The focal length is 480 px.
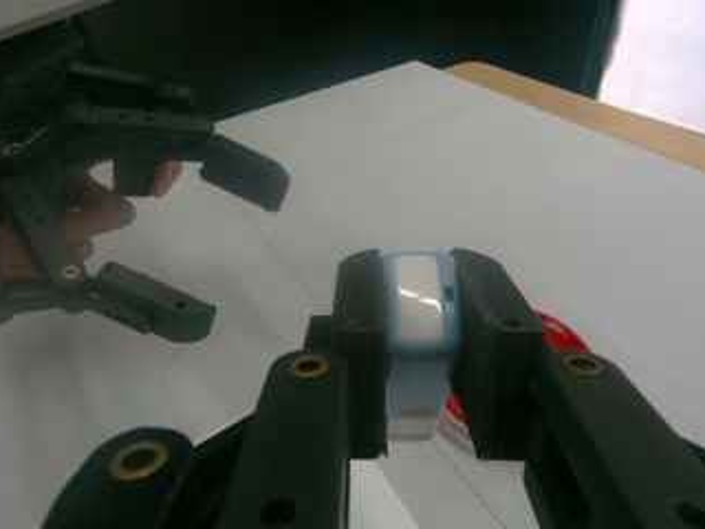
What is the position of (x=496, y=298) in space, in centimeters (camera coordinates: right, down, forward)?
(2.5, 0.6, 8.1)

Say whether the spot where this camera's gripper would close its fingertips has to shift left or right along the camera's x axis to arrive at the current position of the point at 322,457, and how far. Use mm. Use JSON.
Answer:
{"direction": "left", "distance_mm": 17}

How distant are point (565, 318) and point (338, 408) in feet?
0.746

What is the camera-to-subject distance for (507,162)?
15.16 inches

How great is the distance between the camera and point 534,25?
131.3 cm

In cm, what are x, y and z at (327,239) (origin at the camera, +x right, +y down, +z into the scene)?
(-1.7, -1.7, 33.2)

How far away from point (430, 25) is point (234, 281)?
126.1 cm

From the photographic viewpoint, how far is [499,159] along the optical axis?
1.275 ft

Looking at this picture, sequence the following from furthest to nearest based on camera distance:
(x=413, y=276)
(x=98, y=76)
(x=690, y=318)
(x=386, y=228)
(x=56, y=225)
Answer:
(x=386, y=228)
(x=690, y=318)
(x=98, y=76)
(x=56, y=225)
(x=413, y=276)

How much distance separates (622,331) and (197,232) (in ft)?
0.930

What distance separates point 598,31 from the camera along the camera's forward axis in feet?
4.071

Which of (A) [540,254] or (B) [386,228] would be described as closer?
(A) [540,254]

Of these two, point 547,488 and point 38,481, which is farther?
point 38,481

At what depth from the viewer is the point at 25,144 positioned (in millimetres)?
174

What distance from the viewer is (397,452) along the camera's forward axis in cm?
20.9

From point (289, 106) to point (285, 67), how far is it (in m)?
0.793

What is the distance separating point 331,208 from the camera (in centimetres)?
36.0

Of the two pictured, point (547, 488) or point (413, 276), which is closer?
point (547, 488)

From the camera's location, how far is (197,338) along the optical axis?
0.174 meters

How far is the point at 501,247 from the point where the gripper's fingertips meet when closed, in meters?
0.211

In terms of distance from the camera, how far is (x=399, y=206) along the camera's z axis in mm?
354

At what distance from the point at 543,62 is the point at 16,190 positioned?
57.51 inches

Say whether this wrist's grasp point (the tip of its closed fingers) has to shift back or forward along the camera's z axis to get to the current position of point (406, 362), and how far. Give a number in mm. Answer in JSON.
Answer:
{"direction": "back", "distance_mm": 25}

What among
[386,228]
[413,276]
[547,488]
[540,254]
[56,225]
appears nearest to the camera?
[547,488]

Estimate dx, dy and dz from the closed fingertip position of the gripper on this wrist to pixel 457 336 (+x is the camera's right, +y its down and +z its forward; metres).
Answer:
(0.005, 0.007, -0.026)

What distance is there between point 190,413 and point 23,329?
0.137 m

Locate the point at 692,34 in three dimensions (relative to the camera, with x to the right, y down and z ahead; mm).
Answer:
(996, -674, 1345)
